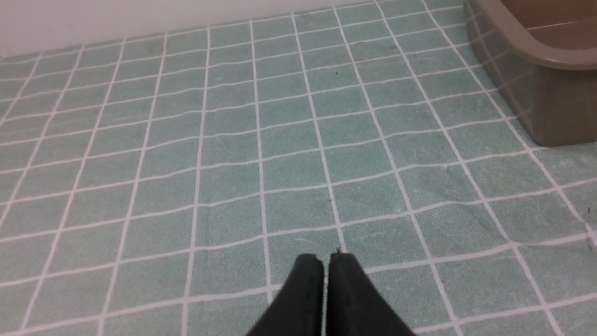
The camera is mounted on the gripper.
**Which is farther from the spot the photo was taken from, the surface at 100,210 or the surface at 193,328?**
the surface at 100,210

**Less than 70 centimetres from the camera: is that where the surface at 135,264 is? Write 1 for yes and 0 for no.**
1

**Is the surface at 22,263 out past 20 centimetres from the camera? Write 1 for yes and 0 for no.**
1

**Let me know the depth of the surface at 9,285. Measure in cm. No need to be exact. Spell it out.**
thirty-one centimetres

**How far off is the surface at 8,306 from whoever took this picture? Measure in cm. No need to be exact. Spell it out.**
twenty-nine centimetres

